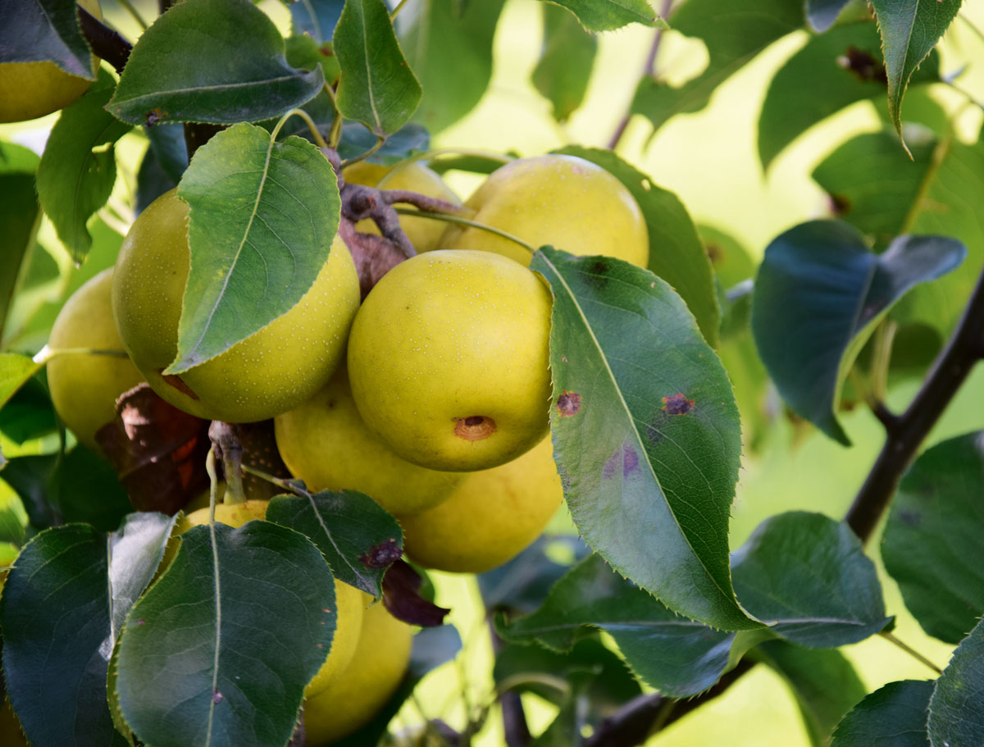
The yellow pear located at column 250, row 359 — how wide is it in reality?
Around 2.5 inches.
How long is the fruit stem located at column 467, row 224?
Around 1.7 inches.
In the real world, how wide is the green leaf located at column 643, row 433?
Around 2.0 inches.
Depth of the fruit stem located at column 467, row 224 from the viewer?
Around 16.4 inches.
